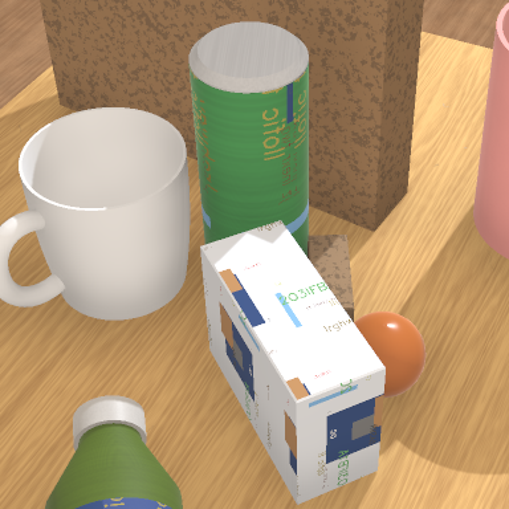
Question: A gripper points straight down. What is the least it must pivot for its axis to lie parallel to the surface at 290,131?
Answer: 0°

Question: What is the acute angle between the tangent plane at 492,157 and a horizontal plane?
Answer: 89°

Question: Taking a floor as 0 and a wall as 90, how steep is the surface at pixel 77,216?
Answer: 89°

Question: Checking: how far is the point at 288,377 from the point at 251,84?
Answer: 127 mm

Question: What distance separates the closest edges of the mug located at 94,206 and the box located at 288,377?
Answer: 33 mm

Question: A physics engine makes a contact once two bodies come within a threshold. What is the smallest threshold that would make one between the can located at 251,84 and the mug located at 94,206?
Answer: 5 mm

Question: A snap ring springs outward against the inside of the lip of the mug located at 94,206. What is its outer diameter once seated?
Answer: 75 mm

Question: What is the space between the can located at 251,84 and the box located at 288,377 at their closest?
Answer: 17 mm

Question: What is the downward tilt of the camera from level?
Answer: 44°

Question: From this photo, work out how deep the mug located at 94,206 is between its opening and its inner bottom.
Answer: 76 mm

